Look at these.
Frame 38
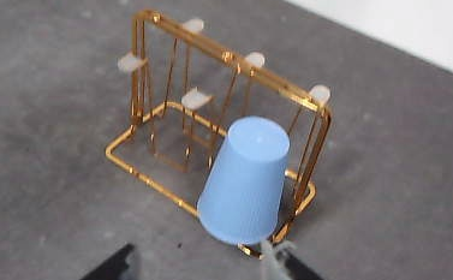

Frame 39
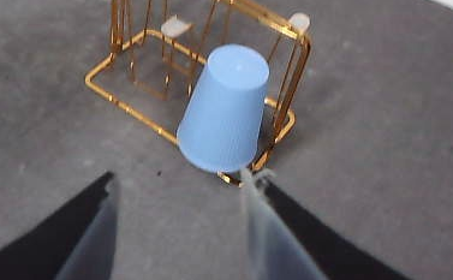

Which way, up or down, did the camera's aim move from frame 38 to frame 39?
down
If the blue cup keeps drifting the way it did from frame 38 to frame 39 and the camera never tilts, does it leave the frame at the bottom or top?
top
